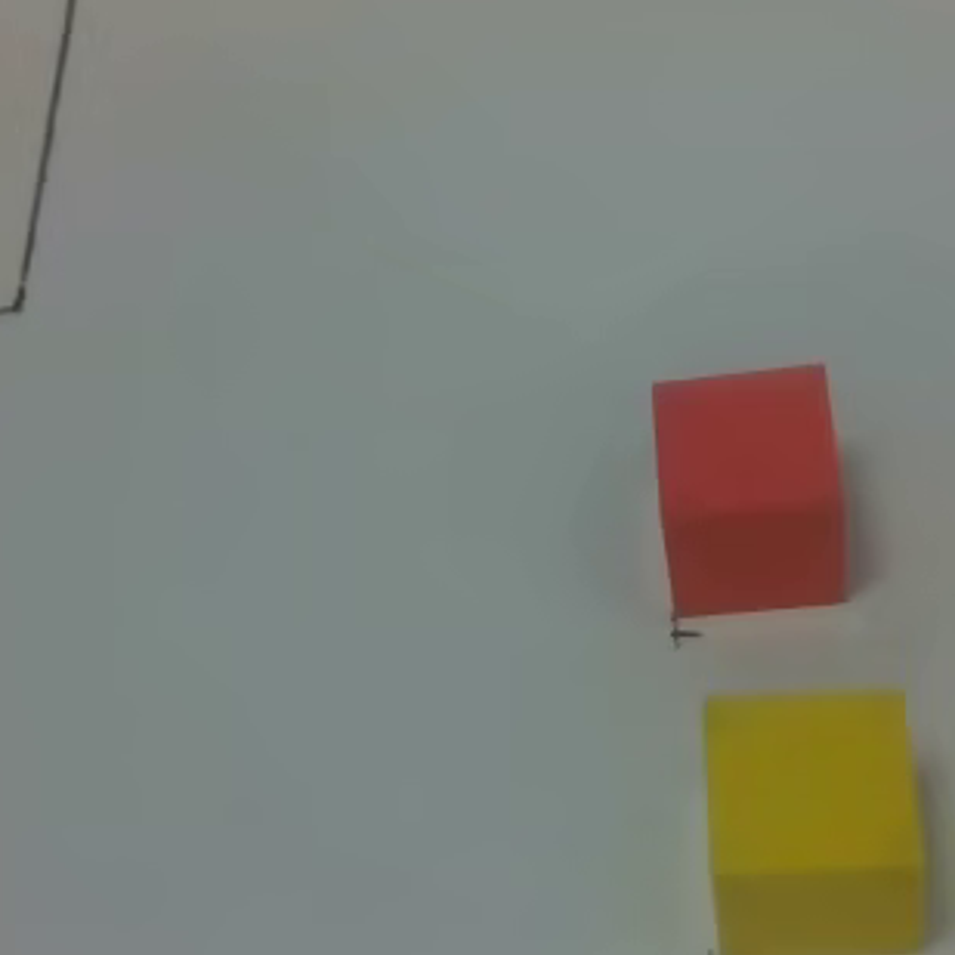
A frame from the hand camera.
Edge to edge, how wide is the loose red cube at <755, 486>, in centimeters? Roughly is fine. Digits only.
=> 4
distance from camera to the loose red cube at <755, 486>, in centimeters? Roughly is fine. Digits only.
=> 41
